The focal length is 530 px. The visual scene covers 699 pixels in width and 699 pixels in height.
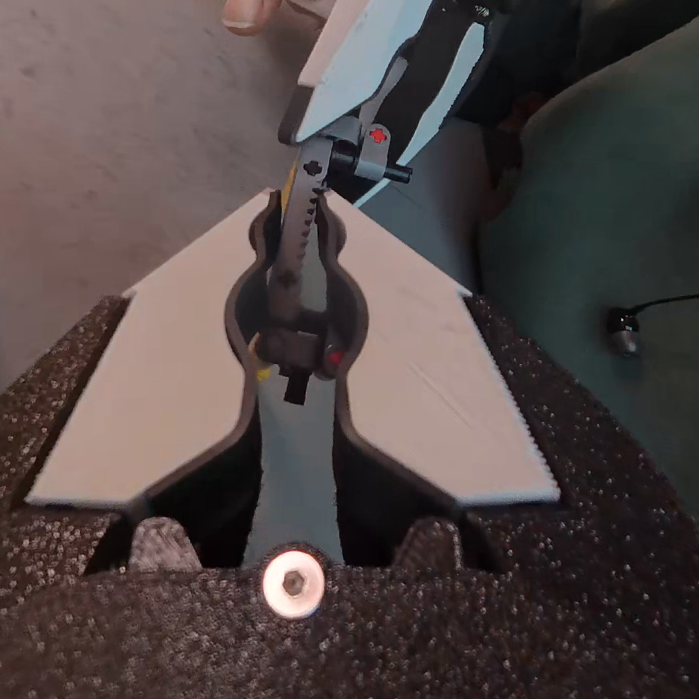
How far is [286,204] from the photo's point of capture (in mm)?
131

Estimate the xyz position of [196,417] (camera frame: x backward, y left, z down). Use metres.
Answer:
(-0.075, 0.022, 0.009)

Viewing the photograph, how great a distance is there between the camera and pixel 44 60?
0.153m

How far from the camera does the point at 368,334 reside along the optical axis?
0.090 meters

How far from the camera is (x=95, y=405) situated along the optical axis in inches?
2.97

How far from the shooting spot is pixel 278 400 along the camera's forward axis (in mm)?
181

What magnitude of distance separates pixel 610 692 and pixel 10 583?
0.058m

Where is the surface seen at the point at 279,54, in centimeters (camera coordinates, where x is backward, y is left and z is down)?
(-23.7, 3.5, -14.8)

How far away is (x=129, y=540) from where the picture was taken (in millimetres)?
65

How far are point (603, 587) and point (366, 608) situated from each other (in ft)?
0.086

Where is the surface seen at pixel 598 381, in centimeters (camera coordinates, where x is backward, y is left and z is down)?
(-23.8, -10.3, 1.0)

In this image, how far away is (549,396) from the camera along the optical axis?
0.083 m

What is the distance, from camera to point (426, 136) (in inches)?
7.12

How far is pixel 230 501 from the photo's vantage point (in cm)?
7.6
